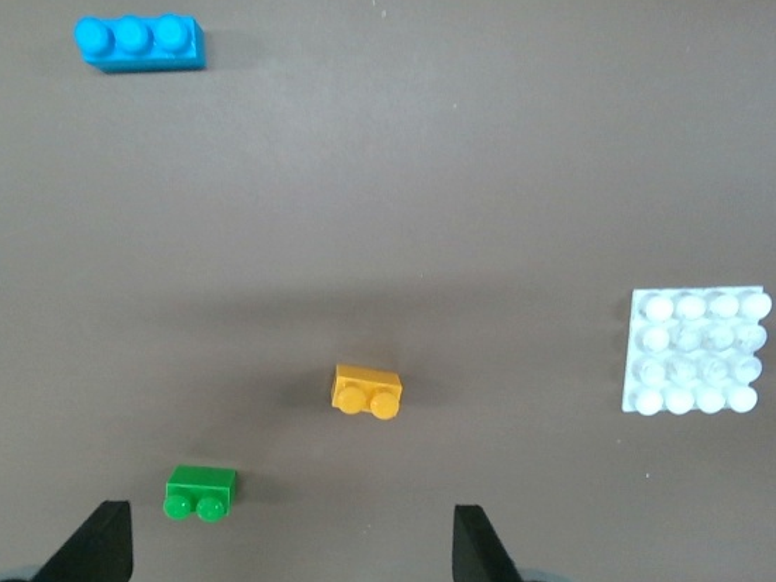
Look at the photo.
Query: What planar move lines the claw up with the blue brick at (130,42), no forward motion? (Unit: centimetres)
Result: Go 14.9 centimetres to the left and 24.9 centimetres up.
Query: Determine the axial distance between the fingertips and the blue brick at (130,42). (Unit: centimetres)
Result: 28.9 centimetres.
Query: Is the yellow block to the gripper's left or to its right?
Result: Hmm, right.
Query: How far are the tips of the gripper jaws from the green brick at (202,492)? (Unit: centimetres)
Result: I estimate 39.7 centimetres.
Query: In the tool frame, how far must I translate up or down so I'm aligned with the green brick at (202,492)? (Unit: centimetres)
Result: The TCP, moving up or down in the end effector's frame to center on the green brick at (202,492), needs to go 14.6 centimetres down.
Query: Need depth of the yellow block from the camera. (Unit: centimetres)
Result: It's 51.2 centimetres away.
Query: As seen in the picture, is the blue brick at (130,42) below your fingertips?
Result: No.
